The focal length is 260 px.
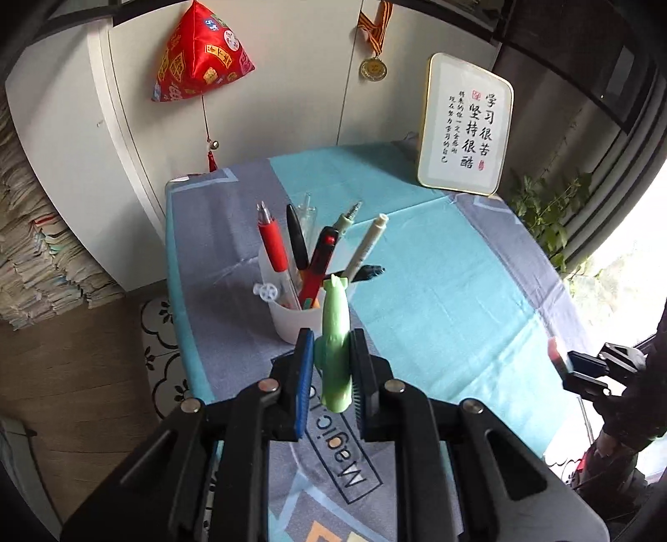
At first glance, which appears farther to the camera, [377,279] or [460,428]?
[377,279]

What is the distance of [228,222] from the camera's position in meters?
0.305

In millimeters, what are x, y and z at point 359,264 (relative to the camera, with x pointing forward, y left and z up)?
(153, -15, 4)

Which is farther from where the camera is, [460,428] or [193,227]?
[193,227]

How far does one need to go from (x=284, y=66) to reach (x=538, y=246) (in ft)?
2.084

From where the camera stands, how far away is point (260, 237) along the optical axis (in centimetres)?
29.9

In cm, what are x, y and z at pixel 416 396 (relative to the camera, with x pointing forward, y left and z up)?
(7.2, -2.6, -4.0)

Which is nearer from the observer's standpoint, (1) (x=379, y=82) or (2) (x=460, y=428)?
(2) (x=460, y=428)

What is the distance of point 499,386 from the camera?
0.236 m

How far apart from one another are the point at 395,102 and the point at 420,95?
0.089 m

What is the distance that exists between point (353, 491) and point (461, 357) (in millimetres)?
183

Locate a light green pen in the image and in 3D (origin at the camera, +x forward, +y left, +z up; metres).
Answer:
[335,341], at (0.114, 0.000, -0.032)

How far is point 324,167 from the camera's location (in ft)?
1.273

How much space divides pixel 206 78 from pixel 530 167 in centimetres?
93.0

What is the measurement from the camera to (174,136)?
429mm

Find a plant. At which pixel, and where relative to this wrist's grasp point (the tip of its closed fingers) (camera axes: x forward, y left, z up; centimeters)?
[546, 208], offset (37.4, -57.9, 21.0)

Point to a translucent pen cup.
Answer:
(298, 308)

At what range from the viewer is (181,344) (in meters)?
0.219

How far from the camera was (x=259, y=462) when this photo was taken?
0.047 meters

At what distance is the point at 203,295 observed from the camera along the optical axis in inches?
9.81
